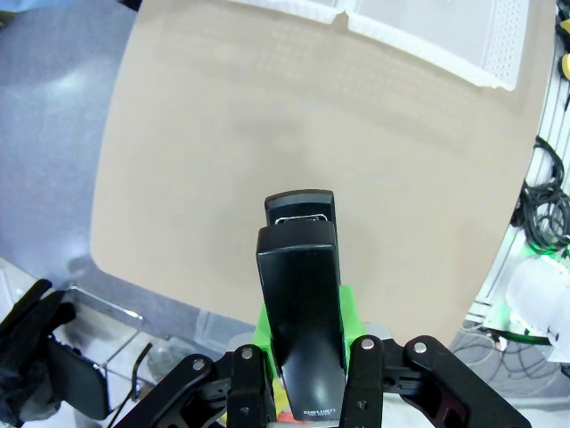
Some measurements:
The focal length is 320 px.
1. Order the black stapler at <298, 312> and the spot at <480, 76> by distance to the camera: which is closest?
The black stapler at <298, 312>.
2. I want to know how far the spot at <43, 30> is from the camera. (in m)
1.173 meters.
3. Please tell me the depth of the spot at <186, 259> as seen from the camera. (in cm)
44.1 centimeters.
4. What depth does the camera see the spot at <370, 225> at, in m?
0.414 meters.
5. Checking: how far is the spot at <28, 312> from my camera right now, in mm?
1192 millimeters.
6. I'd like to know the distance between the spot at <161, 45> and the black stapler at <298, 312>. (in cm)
40.3 centimeters.
